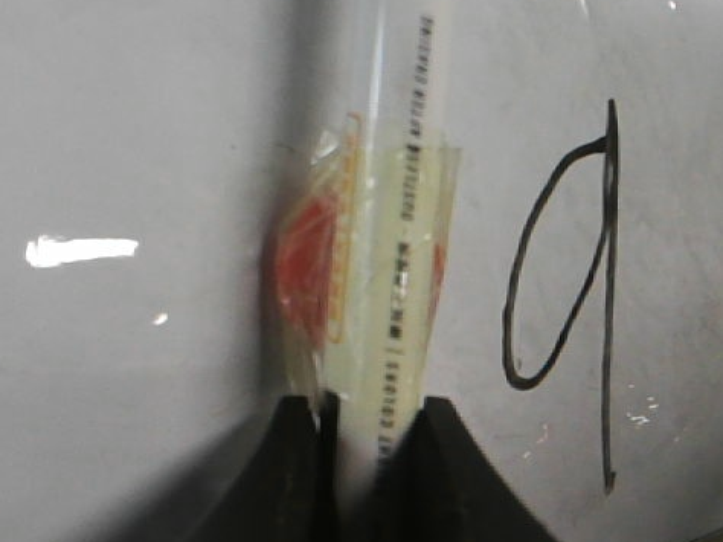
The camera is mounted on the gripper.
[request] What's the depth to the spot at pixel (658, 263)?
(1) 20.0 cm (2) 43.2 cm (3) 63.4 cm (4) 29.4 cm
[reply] (1) 20.0 cm
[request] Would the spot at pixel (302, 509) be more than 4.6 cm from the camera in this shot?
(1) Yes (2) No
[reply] (1) Yes
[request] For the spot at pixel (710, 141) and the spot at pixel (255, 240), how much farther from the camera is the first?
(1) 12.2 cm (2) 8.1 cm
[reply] (2) 8.1 cm
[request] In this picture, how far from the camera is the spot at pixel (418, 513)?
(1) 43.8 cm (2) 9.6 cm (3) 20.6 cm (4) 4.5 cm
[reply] (2) 9.6 cm
